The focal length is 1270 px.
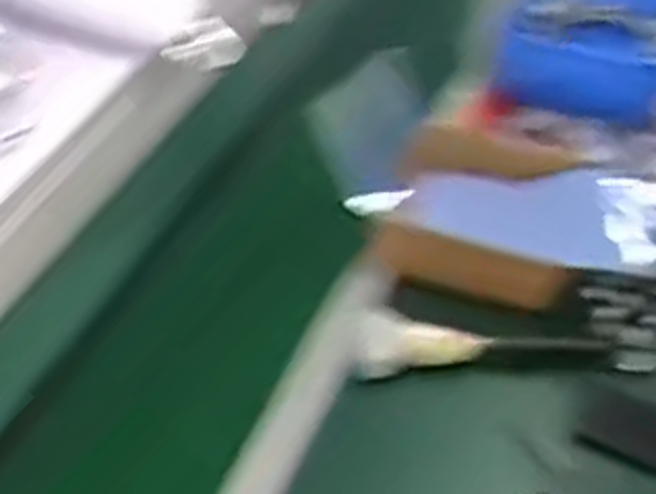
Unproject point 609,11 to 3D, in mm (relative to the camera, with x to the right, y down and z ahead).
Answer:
(427, -358, 1990)

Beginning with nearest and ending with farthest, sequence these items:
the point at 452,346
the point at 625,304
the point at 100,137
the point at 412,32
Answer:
the point at 100,137 → the point at 452,346 → the point at 625,304 → the point at 412,32

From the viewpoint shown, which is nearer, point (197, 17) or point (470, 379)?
point (197, 17)

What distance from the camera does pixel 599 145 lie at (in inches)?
65.58

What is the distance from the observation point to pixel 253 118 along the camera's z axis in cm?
126.2

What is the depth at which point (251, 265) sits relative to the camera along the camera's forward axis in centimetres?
128.1

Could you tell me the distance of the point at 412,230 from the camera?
1355 millimetres

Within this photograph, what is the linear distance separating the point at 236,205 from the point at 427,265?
0.786 feet

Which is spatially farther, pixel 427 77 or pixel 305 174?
pixel 427 77

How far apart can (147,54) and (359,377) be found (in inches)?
25.54

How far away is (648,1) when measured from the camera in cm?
199.4

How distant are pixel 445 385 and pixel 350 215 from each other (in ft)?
0.684

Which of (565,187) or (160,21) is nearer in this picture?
(160,21)

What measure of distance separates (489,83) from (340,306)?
18.09 inches

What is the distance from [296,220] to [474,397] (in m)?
0.271

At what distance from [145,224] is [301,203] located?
0.632 feet

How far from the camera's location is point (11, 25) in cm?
67.0

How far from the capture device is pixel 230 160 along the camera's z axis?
125.0 centimetres

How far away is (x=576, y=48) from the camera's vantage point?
1696mm

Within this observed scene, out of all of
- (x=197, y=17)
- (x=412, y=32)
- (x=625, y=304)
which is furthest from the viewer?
(x=412, y=32)

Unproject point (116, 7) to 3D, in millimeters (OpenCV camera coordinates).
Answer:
(-113, -128, 681)

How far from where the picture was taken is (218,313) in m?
1.264

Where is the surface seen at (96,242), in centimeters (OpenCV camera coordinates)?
(-21.1, -0.4, 114.8)
